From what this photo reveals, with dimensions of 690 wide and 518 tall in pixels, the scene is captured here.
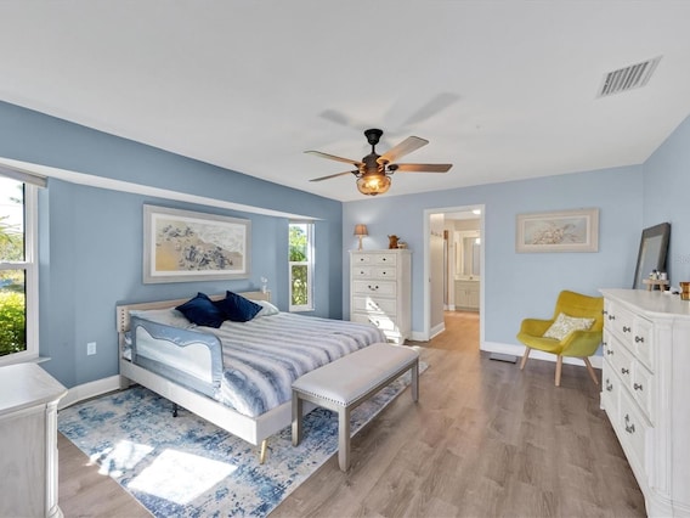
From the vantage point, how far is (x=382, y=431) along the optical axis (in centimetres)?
261

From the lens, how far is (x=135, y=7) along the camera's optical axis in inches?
55.6

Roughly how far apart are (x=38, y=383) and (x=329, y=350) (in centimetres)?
194

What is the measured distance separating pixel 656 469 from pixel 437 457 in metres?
1.12

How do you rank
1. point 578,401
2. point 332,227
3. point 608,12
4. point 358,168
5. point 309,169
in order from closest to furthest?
point 608,12, point 358,168, point 578,401, point 309,169, point 332,227

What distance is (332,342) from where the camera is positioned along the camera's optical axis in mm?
3042

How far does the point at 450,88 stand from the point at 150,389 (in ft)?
11.7

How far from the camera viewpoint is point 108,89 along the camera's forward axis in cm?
208

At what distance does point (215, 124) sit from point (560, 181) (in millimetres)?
4227

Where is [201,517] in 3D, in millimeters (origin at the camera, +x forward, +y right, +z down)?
(1696, -762, 1359)

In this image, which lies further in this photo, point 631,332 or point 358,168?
point 358,168

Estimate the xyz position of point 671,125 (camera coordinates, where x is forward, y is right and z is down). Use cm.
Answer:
(282, 266, -109)

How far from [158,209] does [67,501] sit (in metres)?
2.71

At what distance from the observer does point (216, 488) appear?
1918mm

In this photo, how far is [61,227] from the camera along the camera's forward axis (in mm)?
2868

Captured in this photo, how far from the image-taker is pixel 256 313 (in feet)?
13.4

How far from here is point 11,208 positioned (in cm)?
269

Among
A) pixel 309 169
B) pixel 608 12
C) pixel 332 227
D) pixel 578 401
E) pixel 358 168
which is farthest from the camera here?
pixel 332 227

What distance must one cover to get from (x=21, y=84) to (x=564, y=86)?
3.47m

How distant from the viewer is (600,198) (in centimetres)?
418

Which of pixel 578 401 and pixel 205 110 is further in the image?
pixel 578 401

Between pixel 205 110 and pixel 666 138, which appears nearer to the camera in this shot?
pixel 205 110

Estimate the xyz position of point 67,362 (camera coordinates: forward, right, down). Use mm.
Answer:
(2919, -2570, 960)
